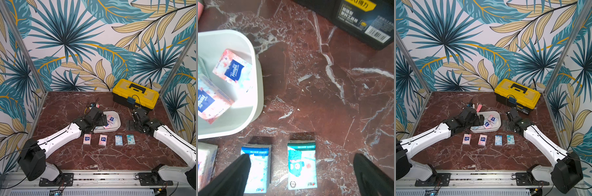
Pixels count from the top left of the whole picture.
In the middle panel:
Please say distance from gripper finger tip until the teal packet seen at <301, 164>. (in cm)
12.2
